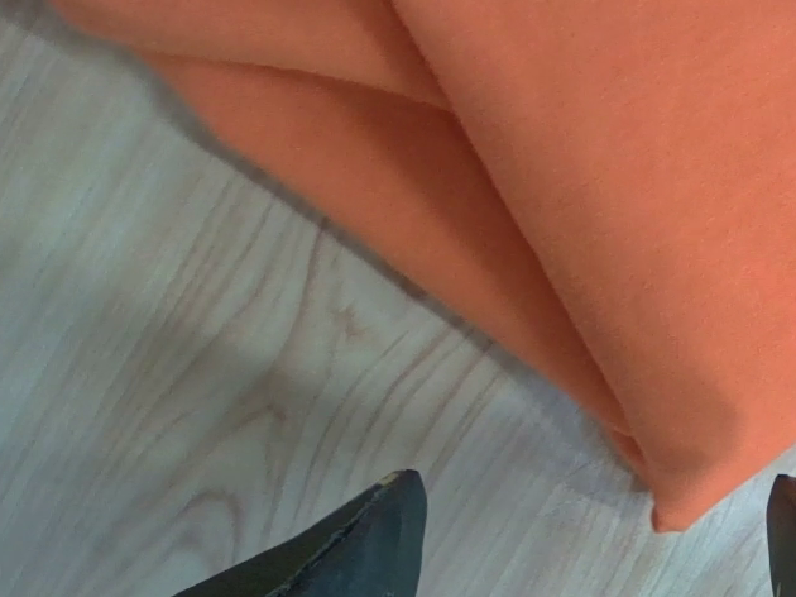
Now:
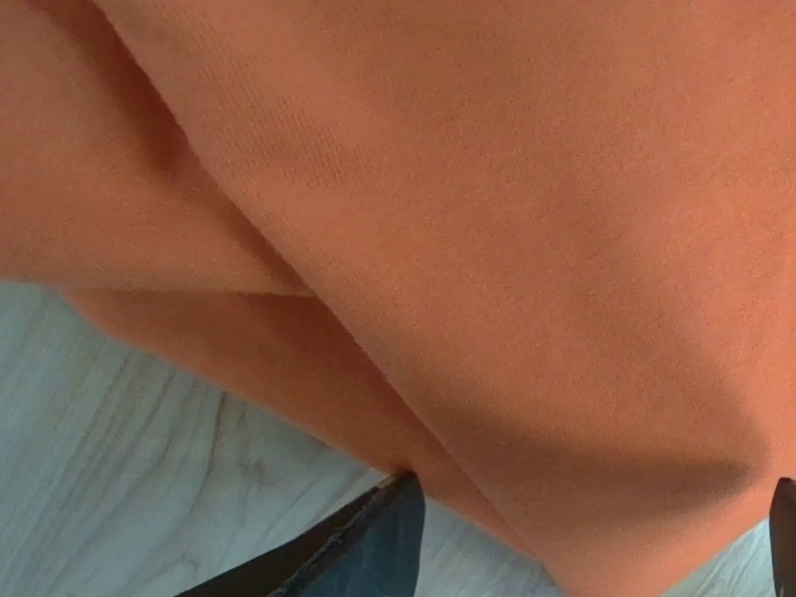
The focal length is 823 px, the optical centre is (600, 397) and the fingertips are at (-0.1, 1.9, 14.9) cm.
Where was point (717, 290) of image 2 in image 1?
out of view
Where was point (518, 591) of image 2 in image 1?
[591, 485]
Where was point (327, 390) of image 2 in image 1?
[425, 223]
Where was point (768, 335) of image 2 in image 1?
out of view
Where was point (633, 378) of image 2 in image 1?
[735, 205]
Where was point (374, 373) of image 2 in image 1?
[479, 183]
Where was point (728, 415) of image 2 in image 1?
out of view
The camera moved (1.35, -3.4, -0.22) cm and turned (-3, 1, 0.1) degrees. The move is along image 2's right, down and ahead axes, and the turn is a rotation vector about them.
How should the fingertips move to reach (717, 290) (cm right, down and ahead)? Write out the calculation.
Match in image 1: out of view, so can't triangulate
Depth by eye ≈ 12.9 cm
Right of the camera = (x - centre x) × depth / focal length = (717 - 600) × 12.9 / 823 = 1.8 cm
Down from the camera = (y - centre y) × depth / focal length = (290 - 397) × 12.9 / 823 = -1.7 cm
Offset = (right, down, depth) - fingertips = (1.8, -1.7, 12.9) - (-0.1, 1.9, 14.9) = (1.9, -3.6, -2.0) cm
Between the fingers? no
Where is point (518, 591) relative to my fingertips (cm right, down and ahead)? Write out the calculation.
Match in image 1: (591, 485)
Lens distortion: small
With the camera's turn undone = (591, 485) rotated by (3, -1, -0.1) degrees = (577, 442)
Disparity in y = 442 - 591 = -149 px
Pixels from centre = 442 - 397 = 45 px
Depth = (focal length × move down - pixels from centre × move ahead) / disparity = (823 × (-3.4) - 45 × (-0.22)) / (-149) = (-2798.2 - (-9.9)) / (-149) = -2788.3 / (-149) = 18.7 cm
Right of the camera = (x - centre x) × depth / focal length = (518 - 600) × 18.7 / 823 = -1.9 cm
Down from the camera = (y - centre y) × depth / focal length = (591 - 397) × 18.7 / 823 = 4.4 cm
Offset = (right, down, depth) - fingertips = (-1.9, 4.4, 18.7) - (-0.1, 1.9, 14.9) = (-1.8, 2.5, 3.8) cm
Between the fingers? no
